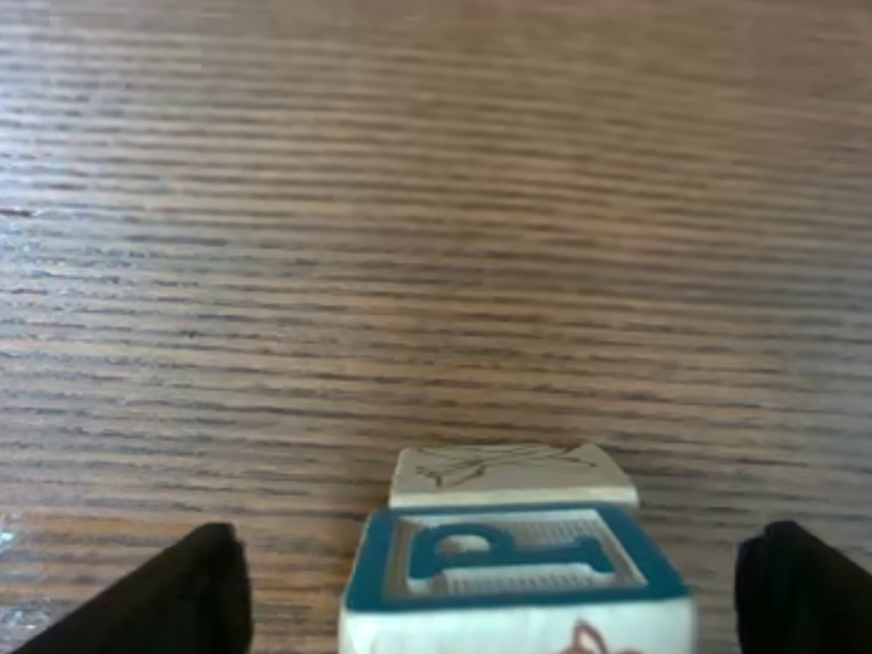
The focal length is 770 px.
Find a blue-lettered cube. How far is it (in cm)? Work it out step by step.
Pixel: (517, 607)
Endpoints: (342, 610), (695, 610)
Apparent size = 695 - 342 = 353 px
True size ≈ 2.9 cm
Depth = focal length · true size / apparent size = 770 · 2.9 / 353 = 6.3 cm
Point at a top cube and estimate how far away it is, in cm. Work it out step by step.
Pixel: (529, 472)
Endpoints: (394, 475), (624, 475)
Apparent size = 624 - 394 = 230 px
True size ≈ 3.1 cm
Depth = focal length · true size / apparent size = 770 · 3.1 / 230 = 10.4 cm
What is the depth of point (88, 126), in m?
0.116
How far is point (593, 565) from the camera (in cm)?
7.0
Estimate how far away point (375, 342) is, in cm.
12.0
